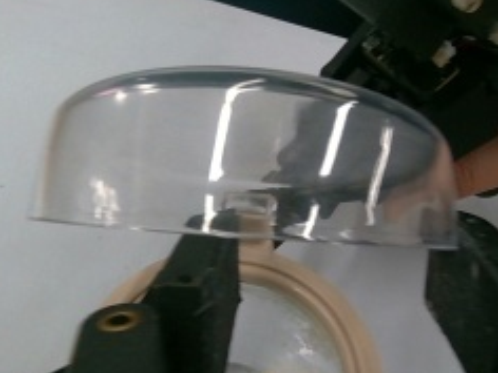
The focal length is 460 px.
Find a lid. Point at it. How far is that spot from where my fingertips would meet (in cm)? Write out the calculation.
Where the fingertips would meet: at (330, 244), depth ≈ 11.2 cm
Lid: at (188, 144), depth ≈ 6.8 cm
Ahead = object depth − fingertip depth = 6.8 − 11.2 = -4.4 cm
Right of the fingertips ≈ -2.5 cm
Down from the fingertips ≈ -1.6 cm
Distance = √(ahead² + right² + down²) = √((-4.4)² + (-2.5)² + (-1.6)²) = 5.3 cm
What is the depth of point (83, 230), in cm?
24.2
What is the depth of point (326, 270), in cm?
25.0
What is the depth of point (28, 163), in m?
0.26
